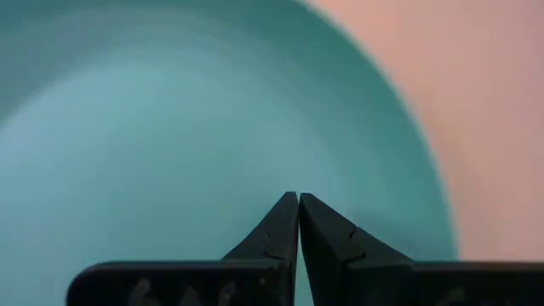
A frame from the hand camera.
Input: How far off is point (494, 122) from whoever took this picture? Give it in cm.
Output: 16.2cm
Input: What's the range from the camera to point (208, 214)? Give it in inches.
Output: 5.1in
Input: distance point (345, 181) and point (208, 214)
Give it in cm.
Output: 6.6cm
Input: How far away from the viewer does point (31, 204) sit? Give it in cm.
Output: 12.2cm
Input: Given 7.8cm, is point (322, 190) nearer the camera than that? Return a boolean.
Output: false
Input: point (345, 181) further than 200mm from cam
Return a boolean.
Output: false
